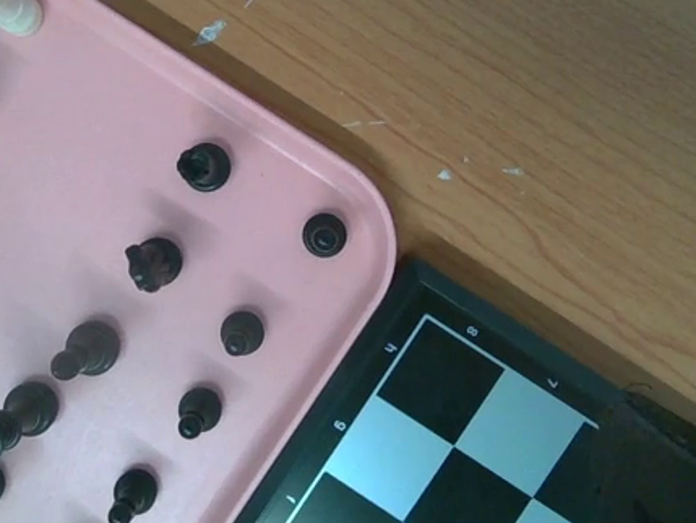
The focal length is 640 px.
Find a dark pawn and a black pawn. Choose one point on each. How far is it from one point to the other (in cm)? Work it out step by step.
Dark pawn: pixel (91, 345), depth ≈ 22.7 cm
Black pawn: pixel (200, 405), depth ≈ 22.8 cm
Difference across the image ≈ 4.5 cm
Depth difference = 22.8 - 22.7 = 0.1 cm
Straight-line distance = √(difference across the image² + depth difference²) = √(4.5² + 0.1²) = 4.5 cm
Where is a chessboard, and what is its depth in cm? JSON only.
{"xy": [435, 466], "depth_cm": 21.6}
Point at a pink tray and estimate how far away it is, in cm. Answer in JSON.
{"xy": [70, 179], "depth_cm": 23.7}
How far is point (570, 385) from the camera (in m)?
0.213
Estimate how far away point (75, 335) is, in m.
0.231
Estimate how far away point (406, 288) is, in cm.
21.6
